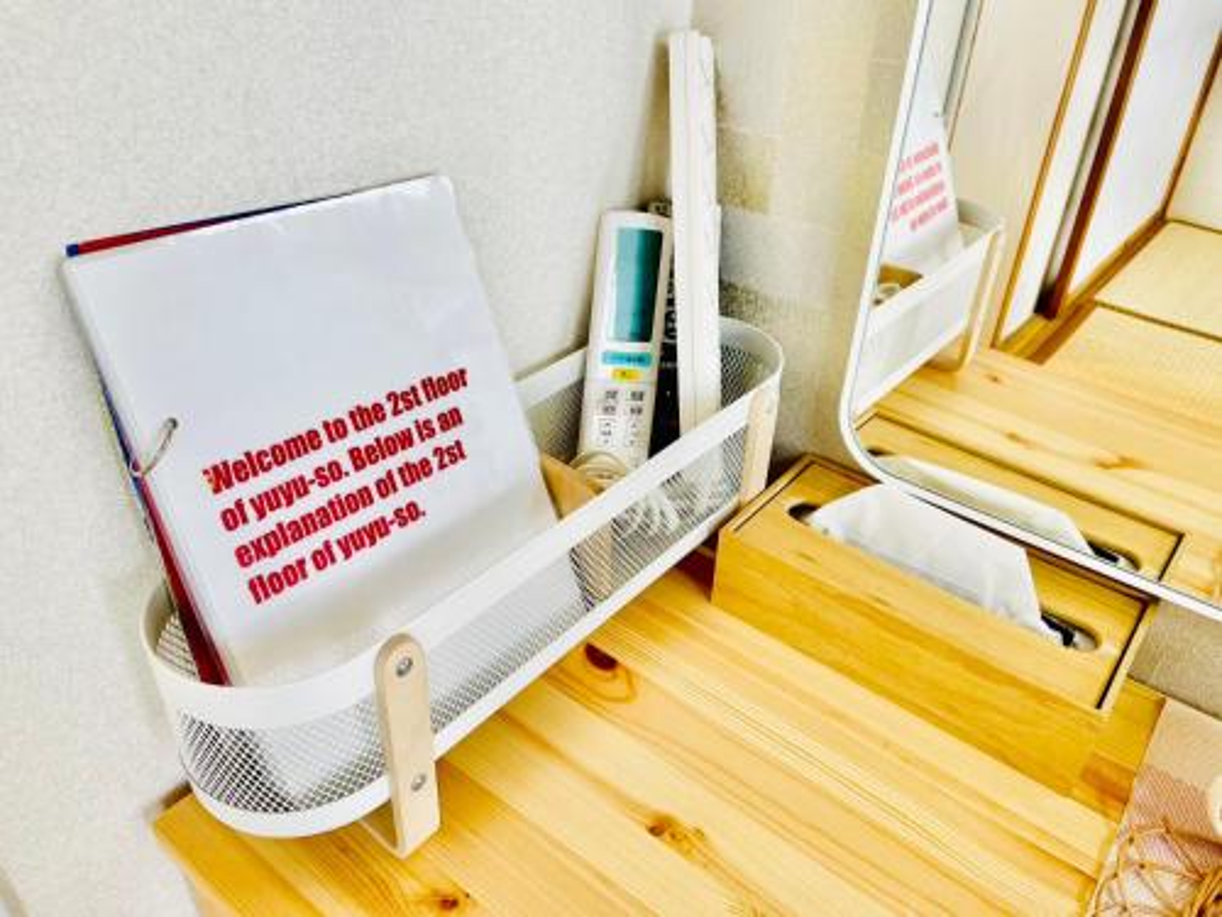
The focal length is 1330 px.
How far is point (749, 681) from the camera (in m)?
0.803
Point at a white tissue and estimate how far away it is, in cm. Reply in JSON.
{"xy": [937, 551], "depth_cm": 82.2}
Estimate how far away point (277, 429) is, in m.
0.671
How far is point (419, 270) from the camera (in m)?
0.727
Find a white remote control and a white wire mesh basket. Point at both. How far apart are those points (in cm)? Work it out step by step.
White remote control: at (626, 336), depth ≈ 85.9 cm
White wire mesh basket: at (477, 622), depth ≈ 69.6 cm
Offset across the image ≈ 18.3 cm
Depth offset = 85.9 − 69.6 = 16.3 cm
Straight-line distance = √(offset across the image² + depth offset²) = √(18.3² + 16.3²) = 24.5 cm
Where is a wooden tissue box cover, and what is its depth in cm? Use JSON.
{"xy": [929, 629], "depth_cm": 76.7}
